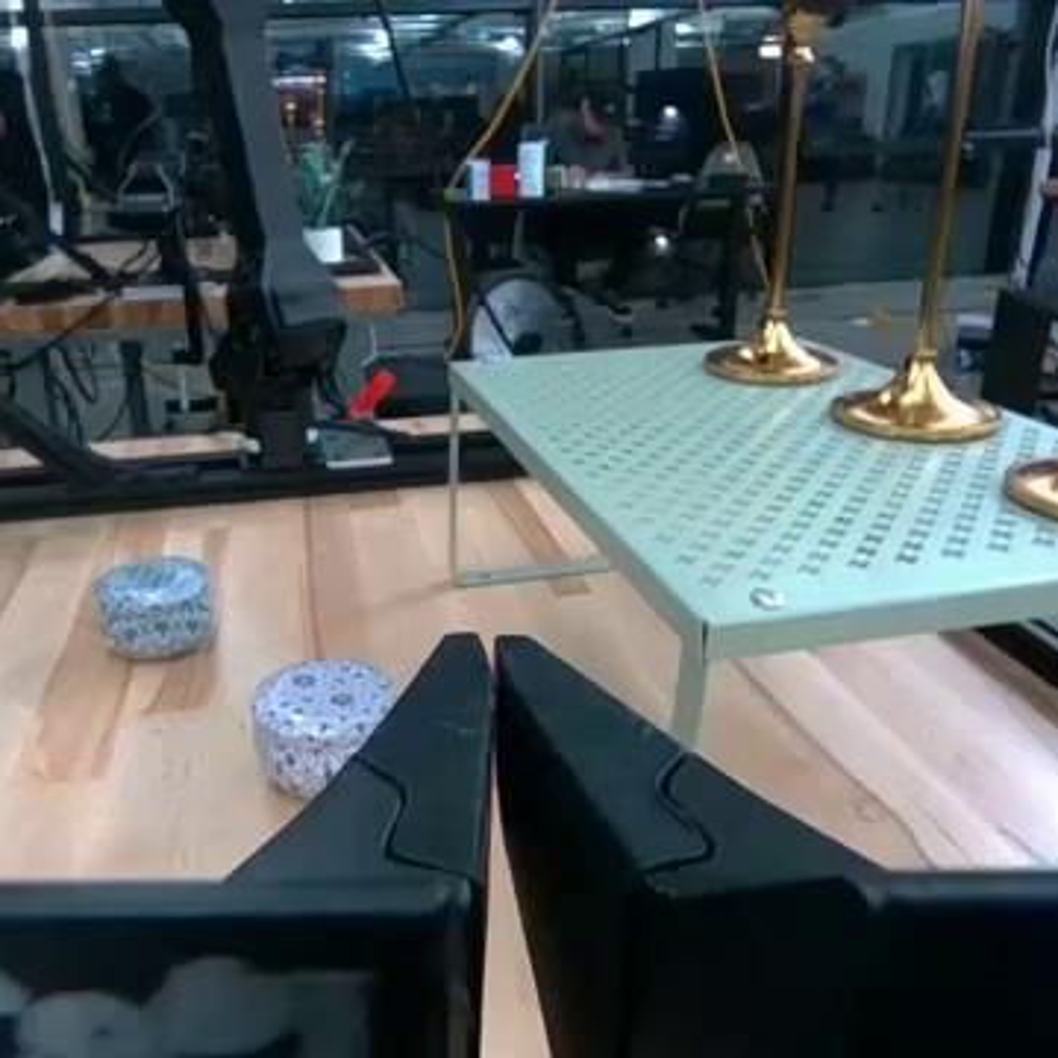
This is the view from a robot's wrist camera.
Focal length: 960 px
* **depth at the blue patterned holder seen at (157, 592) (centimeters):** 51.2
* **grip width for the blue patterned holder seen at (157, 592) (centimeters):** 5.7
